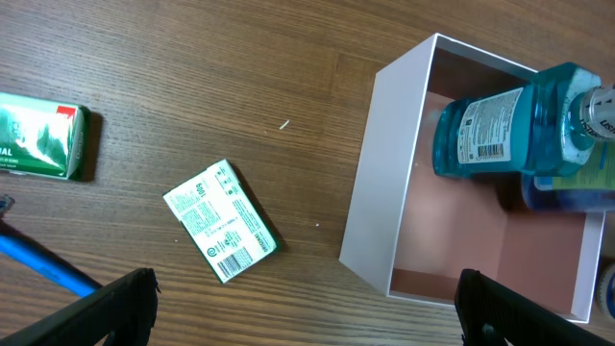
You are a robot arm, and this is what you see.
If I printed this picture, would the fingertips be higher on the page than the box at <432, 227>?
no

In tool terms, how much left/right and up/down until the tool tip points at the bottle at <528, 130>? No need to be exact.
right 16cm / up 0cm

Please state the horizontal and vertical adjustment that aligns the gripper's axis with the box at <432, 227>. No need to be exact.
right 13cm / down 12cm

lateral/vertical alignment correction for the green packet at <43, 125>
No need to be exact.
left 19cm / up 1cm

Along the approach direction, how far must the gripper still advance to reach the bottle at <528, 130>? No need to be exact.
approx. 14cm

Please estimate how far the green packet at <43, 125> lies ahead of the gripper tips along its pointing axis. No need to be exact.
approx. 14cm

